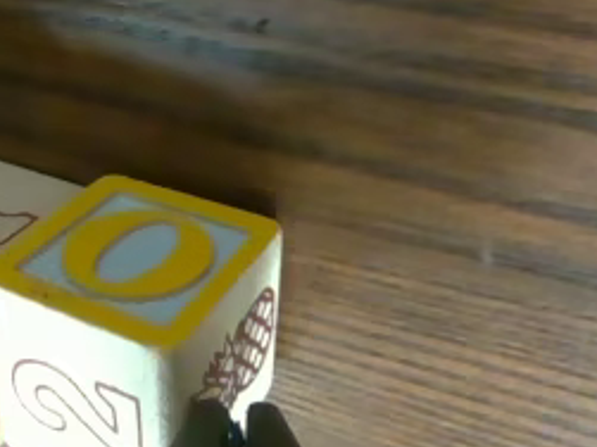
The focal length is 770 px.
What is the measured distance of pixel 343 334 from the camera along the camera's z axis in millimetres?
117

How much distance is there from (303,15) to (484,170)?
29mm

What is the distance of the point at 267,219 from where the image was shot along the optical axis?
107mm

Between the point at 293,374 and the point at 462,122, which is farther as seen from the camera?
the point at 293,374

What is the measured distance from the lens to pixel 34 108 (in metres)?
0.118

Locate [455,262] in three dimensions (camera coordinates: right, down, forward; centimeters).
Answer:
(2.0, 0.5, 10.3)

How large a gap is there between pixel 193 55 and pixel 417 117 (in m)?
0.031

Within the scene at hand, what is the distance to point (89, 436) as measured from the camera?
99 mm

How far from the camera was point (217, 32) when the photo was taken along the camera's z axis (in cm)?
9.9

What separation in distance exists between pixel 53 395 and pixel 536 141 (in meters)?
0.067

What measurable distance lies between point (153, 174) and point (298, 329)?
3.2cm

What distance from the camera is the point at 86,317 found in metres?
0.089

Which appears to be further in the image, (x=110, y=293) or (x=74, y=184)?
(x=74, y=184)

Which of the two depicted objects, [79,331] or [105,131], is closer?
[79,331]

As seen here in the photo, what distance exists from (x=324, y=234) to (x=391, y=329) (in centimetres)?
1.7

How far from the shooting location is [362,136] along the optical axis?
99 mm

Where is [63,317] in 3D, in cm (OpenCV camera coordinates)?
(-2.8, 1.1, 9.0)

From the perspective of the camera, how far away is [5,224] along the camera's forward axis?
109 mm

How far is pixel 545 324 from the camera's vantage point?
0.338ft

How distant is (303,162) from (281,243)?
0.014 meters

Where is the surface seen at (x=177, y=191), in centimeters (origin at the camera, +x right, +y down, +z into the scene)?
(-1.8, -0.5, 11.5)
